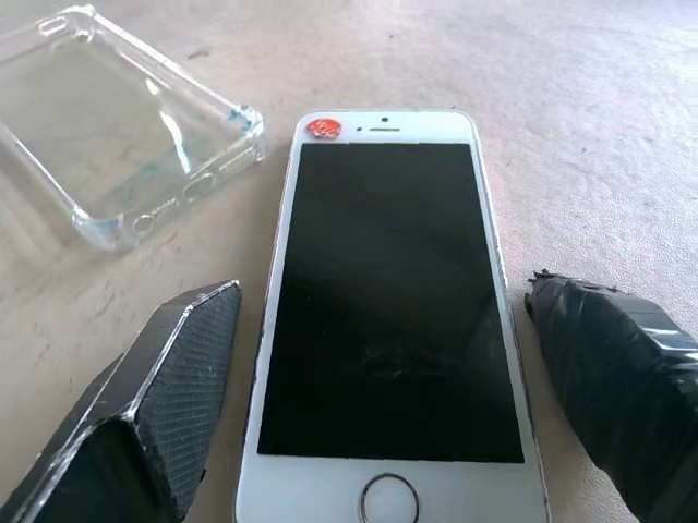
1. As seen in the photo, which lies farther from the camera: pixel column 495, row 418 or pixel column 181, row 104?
Pixel column 181, row 104
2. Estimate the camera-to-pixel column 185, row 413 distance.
7.0 cm
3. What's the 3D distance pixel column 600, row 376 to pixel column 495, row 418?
2.0 cm
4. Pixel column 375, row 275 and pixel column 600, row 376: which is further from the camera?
Pixel column 375, row 275
